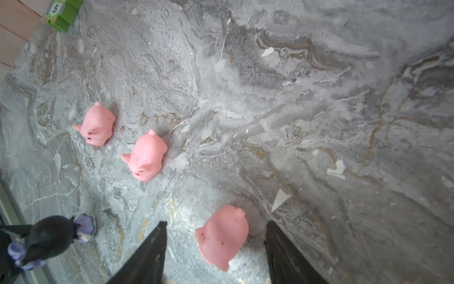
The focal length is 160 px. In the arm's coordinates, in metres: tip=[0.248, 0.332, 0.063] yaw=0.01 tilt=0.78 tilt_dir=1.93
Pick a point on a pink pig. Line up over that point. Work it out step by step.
Pink pig: at (221, 237)
Spot straight below the gripper: (229, 221)
Gap right in the image ~ -0.006 m
Gap up in the image ~ -0.010 m
Image right, in the arm's axes = (cos(yaw), sin(yaw)) = (cos(0.01), sin(0.01)) = (1.000, 0.010)
Image up, in the arm's axes = (-sin(yaw), cos(yaw)) = (-0.010, 1.000)
Move = gap right * image right + gap up * image up = -0.006 * (1.000, 0.010) + (-0.010) * (-0.010, 1.000) = (-0.006, -0.010) m
New position = tip + move = (0.248, 0.332) + (-0.006, -0.010) = (0.242, 0.322) m
Length of the move = sqrt((-0.006)**2 + (-0.010)**2) = 0.012 m
Lined up to begin with (within 0.02 m)? 0.012 < 0.02, so yes
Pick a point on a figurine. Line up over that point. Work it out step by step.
Figurine: at (49, 237)
Spot straight below the gripper: (229, 221)
Gap right in the image ~ -0.160 m
Gap up in the image ~ -0.019 m
Image right, in the arm's axes = (cos(yaw), sin(yaw)) = (cos(0.01), sin(0.01)) = (1.000, 0.010)
Image up, in the arm's axes = (-sin(yaw), cos(yaw)) = (-0.010, 1.000)
Move = gap right * image right + gap up * image up = -0.160 * (1.000, 0.010) + (-0.019) * (-0.010, 1.000) = (-0.160, -0.021) m
New position = tip + move = (0.248, 0.332) + (-0.160, -0.021) = (0.088, 0.311) m
Length of the move = sqrt((-0.160)**2 + (-0.021)**2) = 0.161 m
Lined up to begin with (within 0.02 m)? 0.161 >= 0.02, so no
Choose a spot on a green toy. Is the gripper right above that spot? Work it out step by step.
Green toy: at (62, 12)
Spot straight below the gripper: (229, 221)
Gap right in the image ~ -0.304 m
Gap up in the image ~ 0.300 m
Image right, in the arm's axes = (cos(yaw), sin(yaw)) = (cos(0.01), sin(0.01)) = (1.000, 0.010)
Image up, in the arm's axes = (-sin(yaw), cos(yaw)) = (-0.010, 1.000)
Move = gap right * image right + gap up * image up = -0.304 * (1.000, 0.010) + 0.300 * (-0.010, 1.000) = (-0.307, 0.297) m
New position = tip + move = (0.248, 0.332) + (-0.307, 0.297) = (-0.059, 0.629) m
Length of the move = sqrt((-0.307)**2 + 0.297**2) = 0.427 m
Lined up (within 0.02 m)? 0.427 >= 0.02, so no
